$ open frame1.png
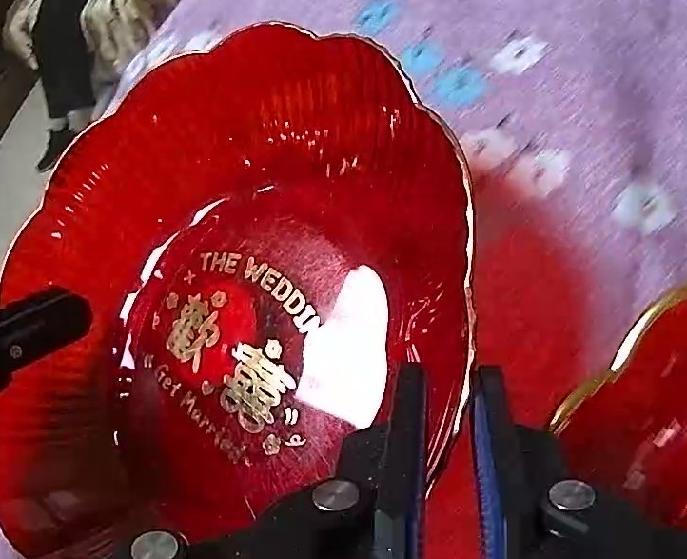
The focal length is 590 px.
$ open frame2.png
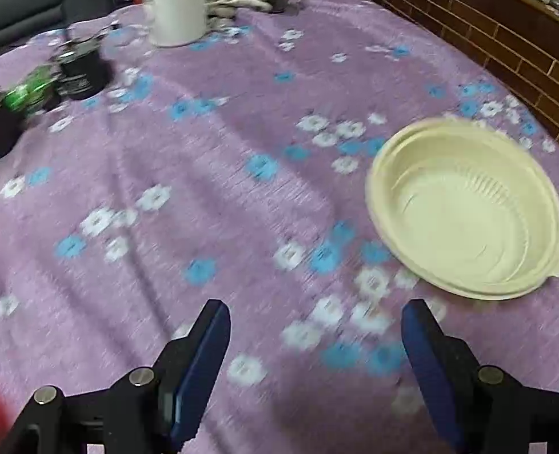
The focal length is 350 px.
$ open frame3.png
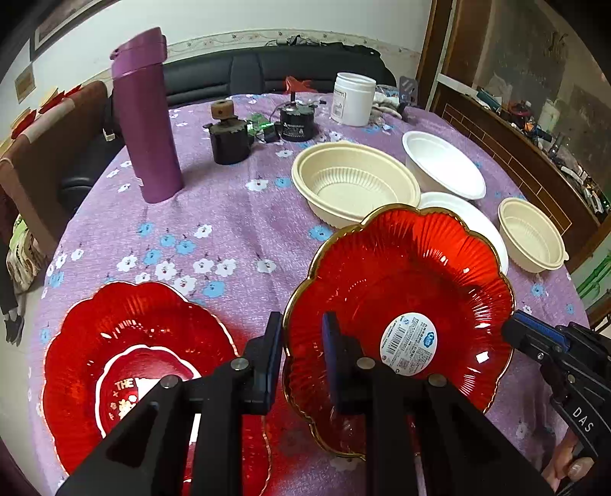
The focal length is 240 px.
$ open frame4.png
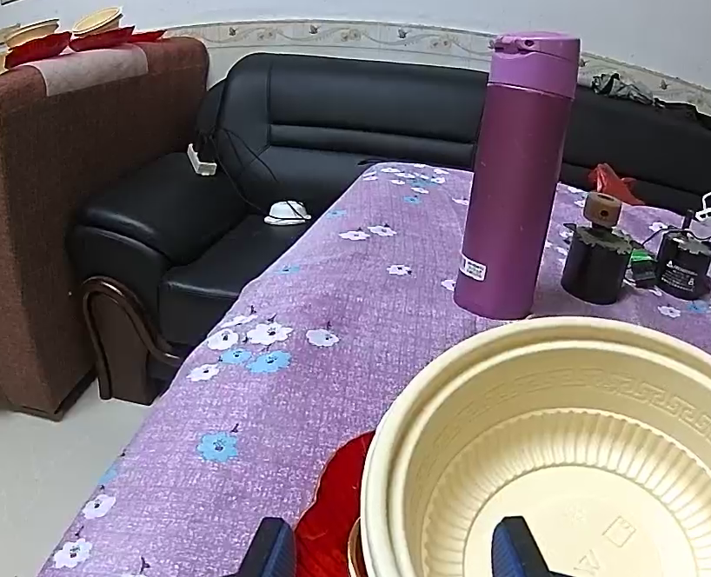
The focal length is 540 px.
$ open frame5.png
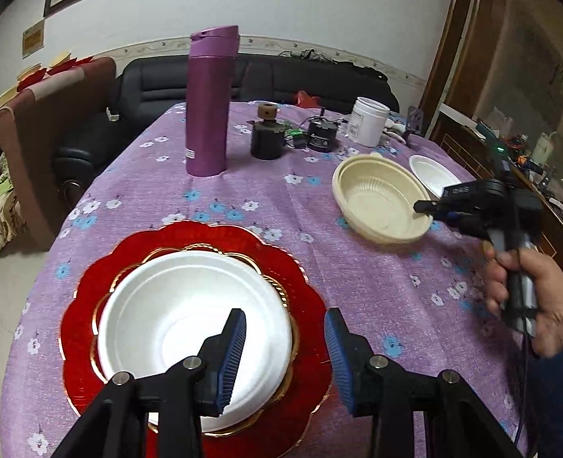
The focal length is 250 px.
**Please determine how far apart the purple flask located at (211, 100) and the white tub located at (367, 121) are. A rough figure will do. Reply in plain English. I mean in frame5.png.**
The real-world distance between the purple flask located at (211, 100) and the white tub located at (367, 121) is approximately 372 mm.

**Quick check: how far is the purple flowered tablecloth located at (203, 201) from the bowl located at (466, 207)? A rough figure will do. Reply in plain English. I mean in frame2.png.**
Straight-line distance, the purple flowered tablecloth located at (203, 201) to the bowl located at (466, 207): 197 mm.

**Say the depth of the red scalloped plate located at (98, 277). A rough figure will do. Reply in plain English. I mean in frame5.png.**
Measured from the camera, the red scalloped plate located at (98, 277) is 163 mm away.

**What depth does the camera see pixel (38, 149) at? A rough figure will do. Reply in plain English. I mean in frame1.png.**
Pixel (38, 149) sits 2194 mm from the camera.

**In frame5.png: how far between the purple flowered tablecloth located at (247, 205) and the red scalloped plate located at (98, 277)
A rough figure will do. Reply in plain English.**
Measured in 3D, the distance from the purple flowered tablecloth located at (247, 205) to the red scalloped plate located at (98, 277) is 203 mm.

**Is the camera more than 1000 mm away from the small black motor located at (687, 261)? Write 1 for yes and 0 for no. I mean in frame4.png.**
0

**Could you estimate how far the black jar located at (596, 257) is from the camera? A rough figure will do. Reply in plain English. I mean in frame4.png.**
The photo places the black jar located at (596, 257) at a depth of 437 mm.

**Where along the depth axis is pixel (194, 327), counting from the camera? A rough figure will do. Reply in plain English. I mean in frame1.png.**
The z-distance from the camera to pixel (194, 327) is 196 mm.

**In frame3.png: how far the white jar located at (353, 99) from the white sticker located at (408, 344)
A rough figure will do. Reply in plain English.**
The real-world distance between the white jar located at (353, 99) and the white sticker located at (408, 344) is approximately 437 mm.

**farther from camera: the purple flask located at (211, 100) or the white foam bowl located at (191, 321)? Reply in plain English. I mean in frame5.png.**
Comparing the white foam bowl located at (191, 321) and the purple flask located at (211, 100), the more distant object is the purple flask.

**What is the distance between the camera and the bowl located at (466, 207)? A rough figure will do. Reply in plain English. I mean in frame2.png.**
The distance between the lens and the bowl located at (466, 207) is 234 mm.

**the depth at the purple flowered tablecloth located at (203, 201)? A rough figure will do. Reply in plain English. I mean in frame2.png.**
The range from the camera to the purple flowered tablecloth located at (203, 201) is 257 mm.

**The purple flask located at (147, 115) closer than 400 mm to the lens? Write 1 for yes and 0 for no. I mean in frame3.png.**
1

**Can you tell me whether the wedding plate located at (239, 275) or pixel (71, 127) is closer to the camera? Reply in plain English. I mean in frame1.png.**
Comparing how far the wedding plate located at (239, 275) and pixel (71, 127) are from the camera, the nearer is the wedding plate located at (239, 275).

